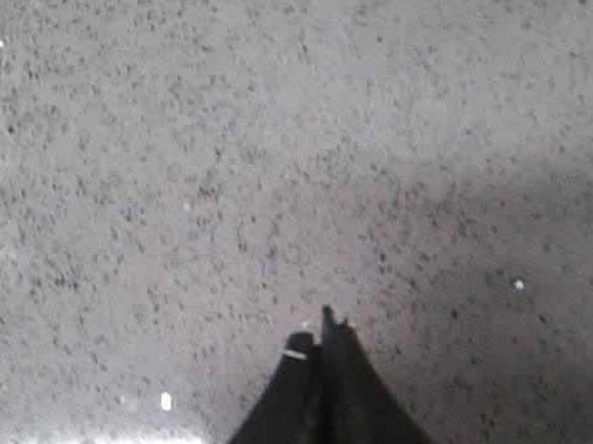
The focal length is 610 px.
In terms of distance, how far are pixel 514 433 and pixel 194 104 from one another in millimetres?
170

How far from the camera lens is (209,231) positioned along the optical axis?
0.768 ft

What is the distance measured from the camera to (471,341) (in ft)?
0.719

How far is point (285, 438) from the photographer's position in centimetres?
7.8

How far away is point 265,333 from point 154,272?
0.156 feet

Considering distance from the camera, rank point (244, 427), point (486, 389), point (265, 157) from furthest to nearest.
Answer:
point (265, 157), point (486, 389), point (244, 427)

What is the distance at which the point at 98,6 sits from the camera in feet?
0.847

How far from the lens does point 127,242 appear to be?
23.5 cm

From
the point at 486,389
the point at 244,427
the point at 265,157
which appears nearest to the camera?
the point at 244,427

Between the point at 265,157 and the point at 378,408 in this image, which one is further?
the point at 265,157

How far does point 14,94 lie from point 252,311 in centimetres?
13.1

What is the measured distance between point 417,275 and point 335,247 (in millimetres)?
32

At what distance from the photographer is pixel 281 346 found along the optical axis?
22.3cm

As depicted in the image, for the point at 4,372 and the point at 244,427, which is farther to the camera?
the point at 4,372

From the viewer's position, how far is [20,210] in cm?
24.0

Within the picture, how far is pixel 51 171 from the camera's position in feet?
0.797

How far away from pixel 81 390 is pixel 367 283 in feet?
0.357

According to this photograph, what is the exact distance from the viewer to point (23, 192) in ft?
0.793

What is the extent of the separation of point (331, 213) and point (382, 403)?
0.491 feet

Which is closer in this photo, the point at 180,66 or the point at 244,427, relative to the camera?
the point at 244,427

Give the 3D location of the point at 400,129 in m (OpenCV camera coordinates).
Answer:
(0.041, -0.036, 0.239)

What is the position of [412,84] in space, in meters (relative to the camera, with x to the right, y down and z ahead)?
(0.046, -0.055, 0.243)

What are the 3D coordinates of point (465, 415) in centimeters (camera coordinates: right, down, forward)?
(5.8, 6.7, 21.4)
